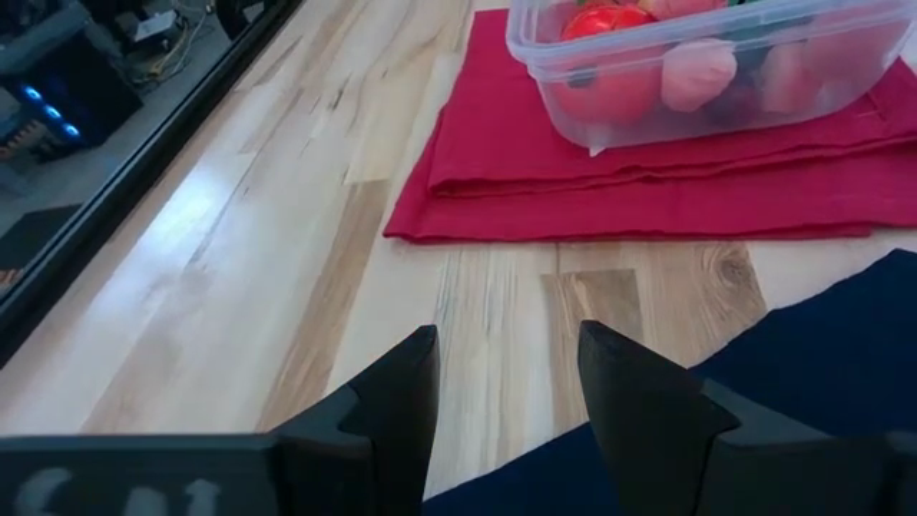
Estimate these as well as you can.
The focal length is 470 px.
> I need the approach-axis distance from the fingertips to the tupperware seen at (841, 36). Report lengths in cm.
about 9.8 cm
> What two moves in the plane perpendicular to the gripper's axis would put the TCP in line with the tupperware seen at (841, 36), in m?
0.134 m right, 0.077 m up
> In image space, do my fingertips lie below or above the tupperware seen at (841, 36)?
below
